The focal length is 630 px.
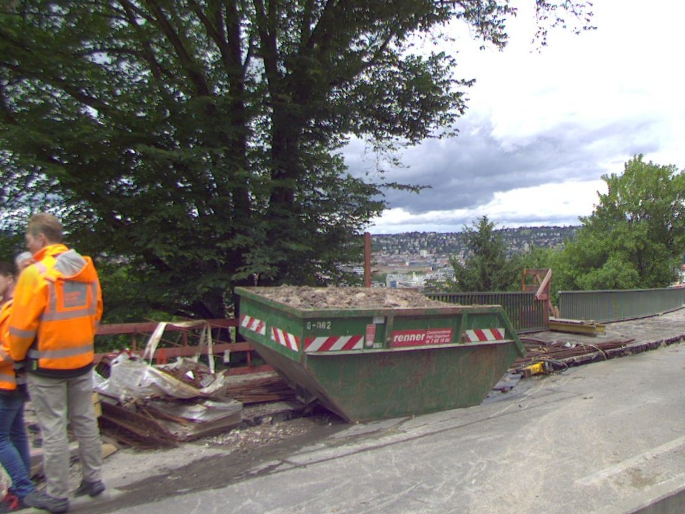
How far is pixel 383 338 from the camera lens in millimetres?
6923

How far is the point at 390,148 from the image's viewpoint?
17.6 meters

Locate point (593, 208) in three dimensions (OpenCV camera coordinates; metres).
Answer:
(16.61, -3.13, 40.39)

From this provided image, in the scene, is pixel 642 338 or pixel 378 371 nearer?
pixel 378 371

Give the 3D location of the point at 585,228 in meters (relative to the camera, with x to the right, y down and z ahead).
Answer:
(15.84, -1.79, 39.77)

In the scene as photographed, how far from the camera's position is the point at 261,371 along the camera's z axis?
30.9 ft

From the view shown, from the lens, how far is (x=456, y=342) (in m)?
7.43

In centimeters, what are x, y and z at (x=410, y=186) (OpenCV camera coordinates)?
(118, -116, 1080)

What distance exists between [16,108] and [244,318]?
520 centimetres

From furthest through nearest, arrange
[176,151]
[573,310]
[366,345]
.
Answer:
[573,310]
[176,151]
[366,345]

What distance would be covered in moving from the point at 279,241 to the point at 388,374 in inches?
181

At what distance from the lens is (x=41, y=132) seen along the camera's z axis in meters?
9.80

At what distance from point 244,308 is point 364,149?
10.7 meters

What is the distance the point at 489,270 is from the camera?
41.4 metres

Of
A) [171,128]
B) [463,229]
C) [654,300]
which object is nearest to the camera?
[171,128]

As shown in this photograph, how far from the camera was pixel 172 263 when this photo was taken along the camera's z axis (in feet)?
35.7

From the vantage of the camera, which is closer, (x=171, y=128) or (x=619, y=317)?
(x=171, y=128)

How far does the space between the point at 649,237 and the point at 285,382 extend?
33038mm

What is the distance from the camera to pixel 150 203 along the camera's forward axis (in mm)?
10906

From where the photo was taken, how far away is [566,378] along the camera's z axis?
966 centimetres

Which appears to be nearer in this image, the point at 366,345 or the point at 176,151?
the point at 366,345

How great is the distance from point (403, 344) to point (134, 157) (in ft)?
19.8

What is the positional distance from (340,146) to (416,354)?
9.76 metres
